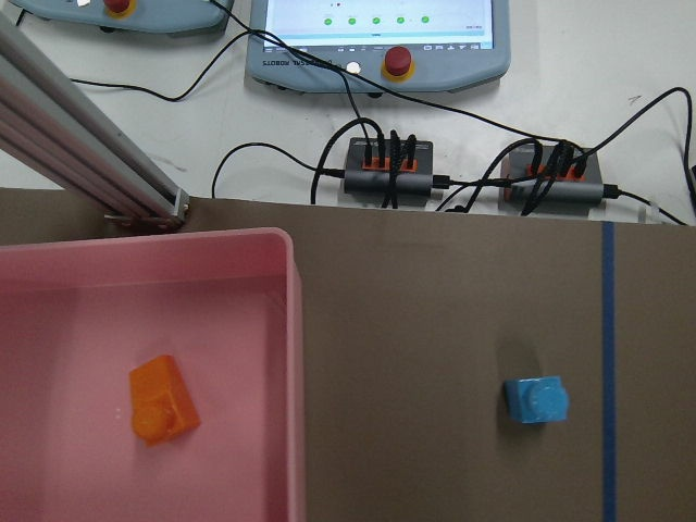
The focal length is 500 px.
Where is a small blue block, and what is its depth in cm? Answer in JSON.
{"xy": [539, 399], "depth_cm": 35.2}
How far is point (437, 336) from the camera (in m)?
0.420
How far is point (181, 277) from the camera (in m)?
0.433
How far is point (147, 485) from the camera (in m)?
0.402
